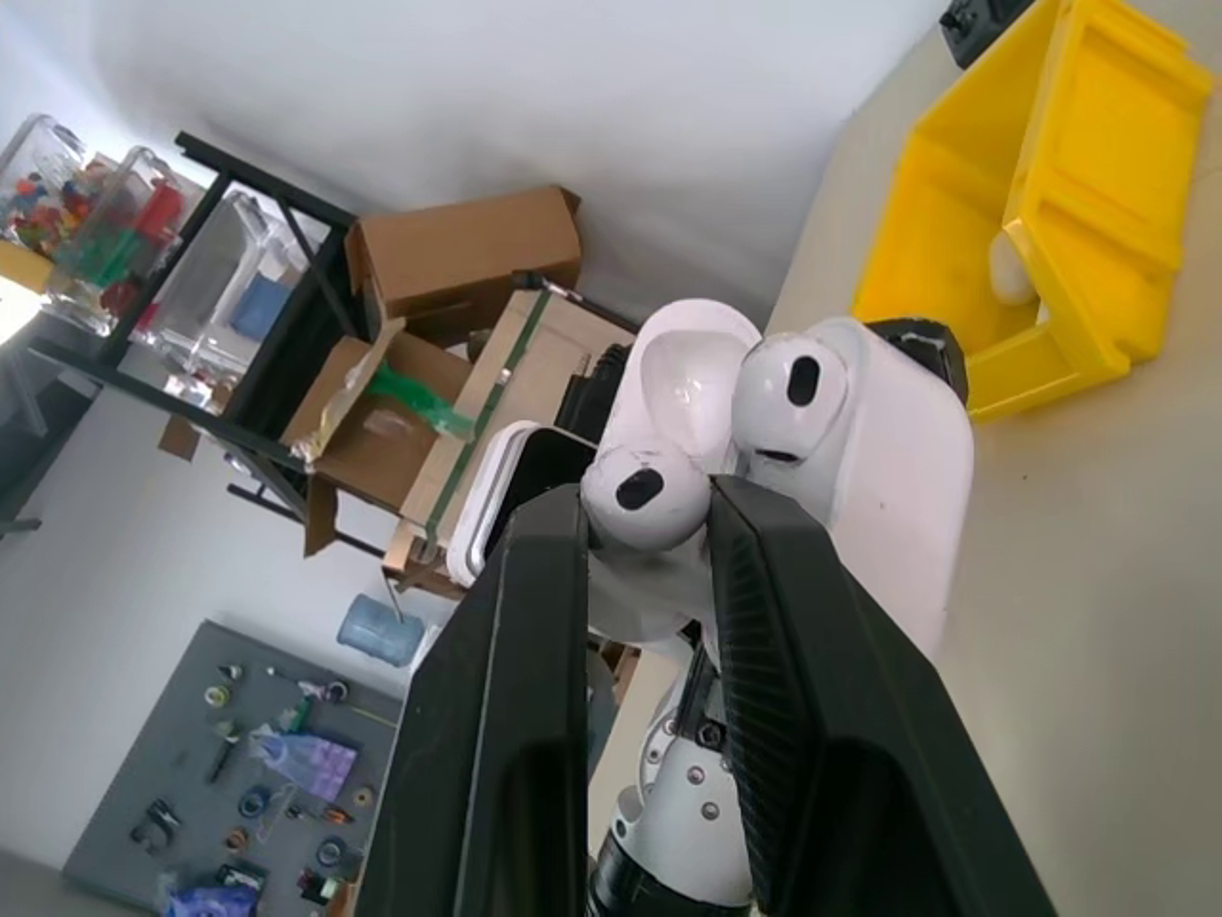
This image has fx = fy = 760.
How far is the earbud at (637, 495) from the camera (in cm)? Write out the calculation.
Actual span ≈ 1.6 cm
Edges: (583, 495), (709, 495)
Span in the image = 709 − 583 = 126 px
Distance = focal length × actual span / span in the image = 760 × 1.6 / 126 = 9.7 cm
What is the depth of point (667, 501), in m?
0.094
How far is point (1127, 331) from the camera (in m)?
0.277
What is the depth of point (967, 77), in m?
0.381
